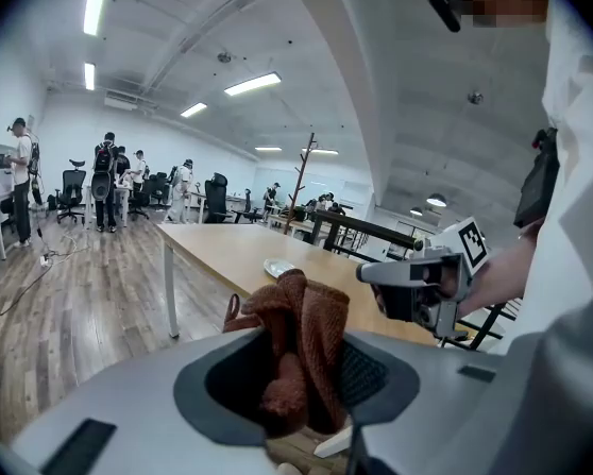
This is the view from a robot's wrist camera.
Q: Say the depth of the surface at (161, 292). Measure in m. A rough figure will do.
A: approx. 1.20 metres
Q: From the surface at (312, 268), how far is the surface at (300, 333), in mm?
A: approx. 616 millimetres
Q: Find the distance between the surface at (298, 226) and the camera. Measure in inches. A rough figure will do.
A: approx. 88 inches
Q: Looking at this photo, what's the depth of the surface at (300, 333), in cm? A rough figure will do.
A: approx. 8 centimetres
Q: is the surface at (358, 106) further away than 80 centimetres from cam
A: yes
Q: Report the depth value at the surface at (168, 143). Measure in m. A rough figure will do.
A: approx. 3.69 metres
